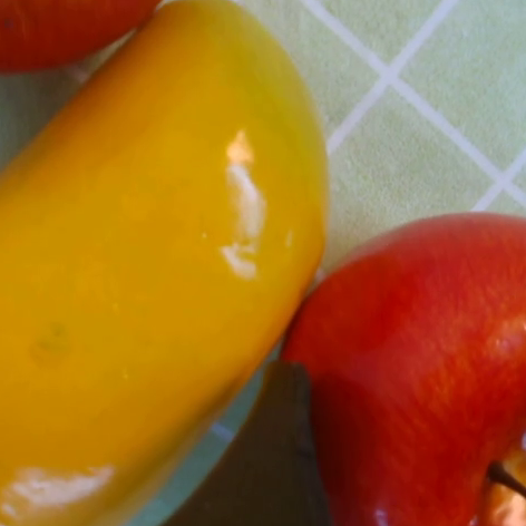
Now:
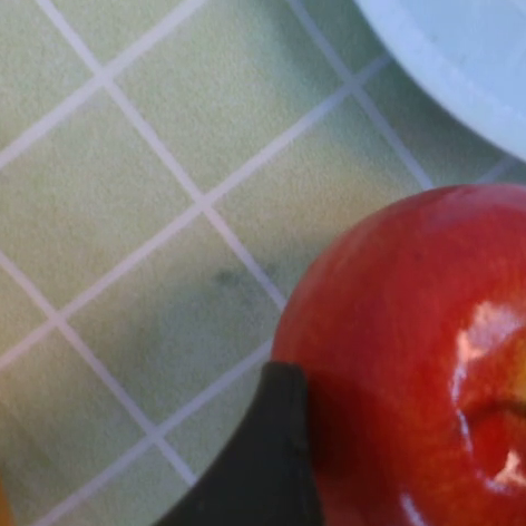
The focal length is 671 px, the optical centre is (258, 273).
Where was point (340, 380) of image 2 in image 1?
moved
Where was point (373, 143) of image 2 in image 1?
out of view
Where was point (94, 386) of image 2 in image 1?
out of view
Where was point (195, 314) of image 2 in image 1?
out of view
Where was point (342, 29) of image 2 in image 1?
out of view
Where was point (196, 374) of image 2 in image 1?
out of view
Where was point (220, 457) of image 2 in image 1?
on the gripper
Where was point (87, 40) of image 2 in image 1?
out of view
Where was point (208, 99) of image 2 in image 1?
out of view
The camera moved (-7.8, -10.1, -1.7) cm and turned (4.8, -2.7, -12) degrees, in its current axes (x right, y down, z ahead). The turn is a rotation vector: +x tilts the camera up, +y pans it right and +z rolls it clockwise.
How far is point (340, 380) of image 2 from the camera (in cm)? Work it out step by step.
Same point in image 1: it moved, so can't triangulate
Depth by eye ≈ 10.0 cm
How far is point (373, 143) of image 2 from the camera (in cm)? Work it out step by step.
Same point in image 1: out of view, so can't triangulate
Depth by eye ≈ 16.6 cm
